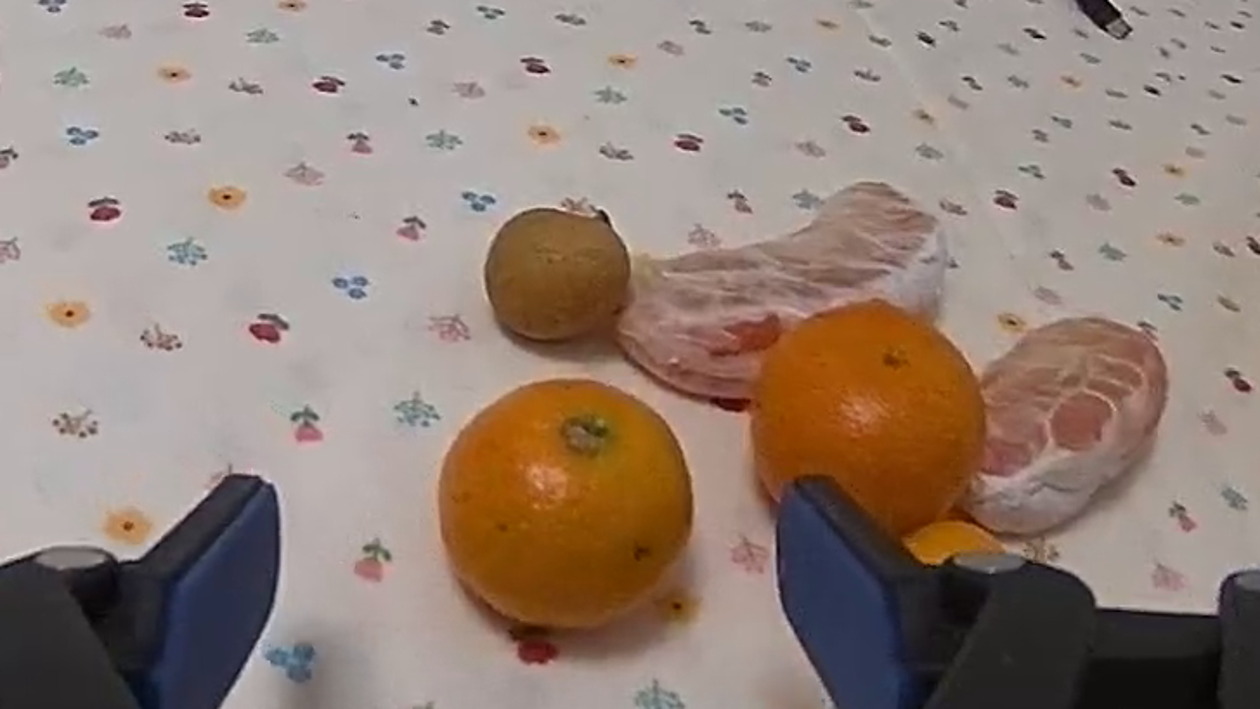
1. With the gripper opened to 0.02 metres, will the orange at (562,489) fit between the fingers? True or false?
false
2. Would you mind estimating how wide the small round yellow-brown fruit at (552,269) is? [metres]
It's about 0.027 metres across.
3. I want to know how far the small round yellow-brown fruit at (552,269) is from the orange at (562,489). [metres]
They're about 0.064 metres apart.
